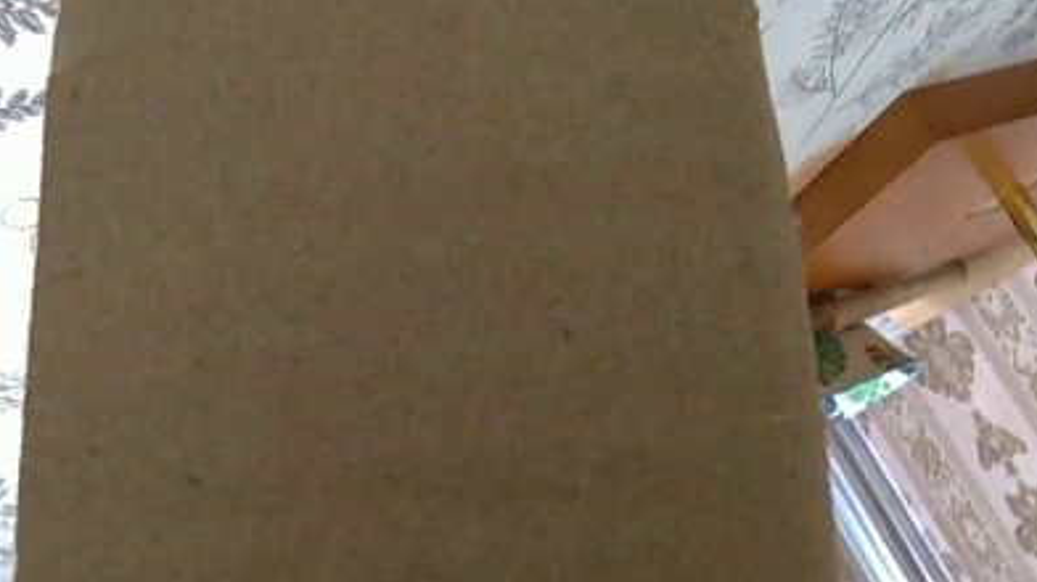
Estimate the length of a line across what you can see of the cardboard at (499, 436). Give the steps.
Real size ≈ 4.8 cm
Opposite edges: (27, 436), (821, 436)
Apparent size = 821 - 27 = 794 px
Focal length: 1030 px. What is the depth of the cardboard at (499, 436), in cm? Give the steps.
Depth = focal length · real size / apparent size = 1030 · 4.8 / 794 = 6.2 cm
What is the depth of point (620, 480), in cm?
6.2
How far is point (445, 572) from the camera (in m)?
0.06
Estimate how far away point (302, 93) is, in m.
0.07
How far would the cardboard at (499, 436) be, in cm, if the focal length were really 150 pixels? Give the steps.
Depth = focal length · real size / apparent size = 150 · 4.8 / 794 = 0.9 cm
